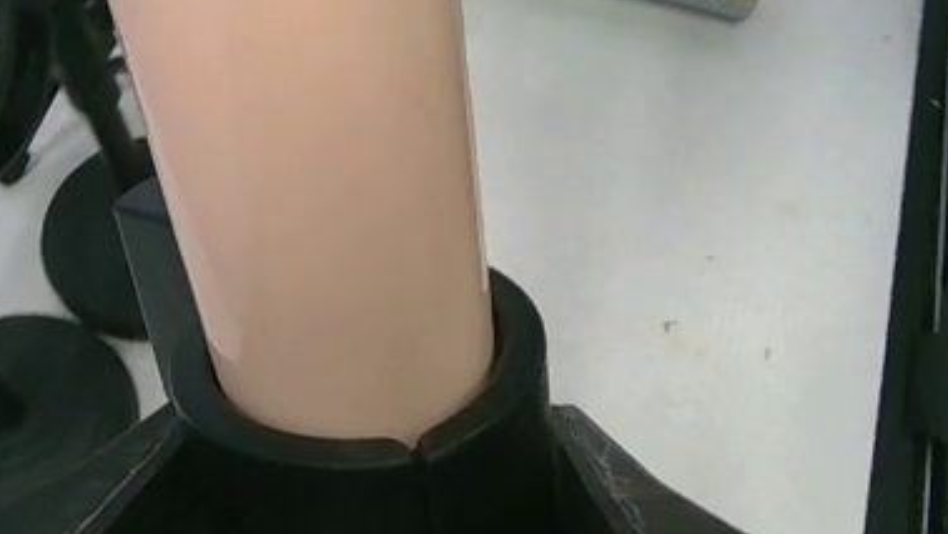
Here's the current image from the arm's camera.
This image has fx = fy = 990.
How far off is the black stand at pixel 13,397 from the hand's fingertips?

13.4 inches

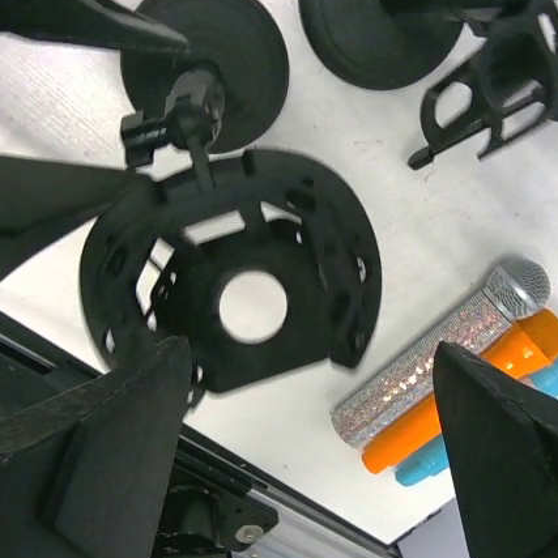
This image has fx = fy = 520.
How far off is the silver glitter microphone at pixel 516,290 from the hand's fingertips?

12.5 inches

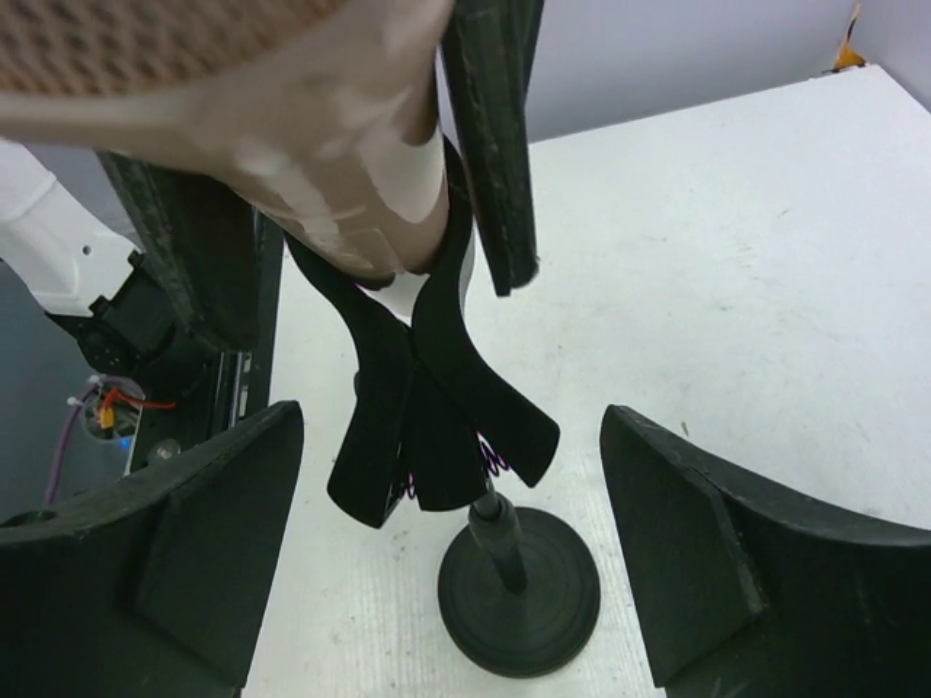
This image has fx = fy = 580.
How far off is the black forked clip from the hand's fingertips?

1.0 inches

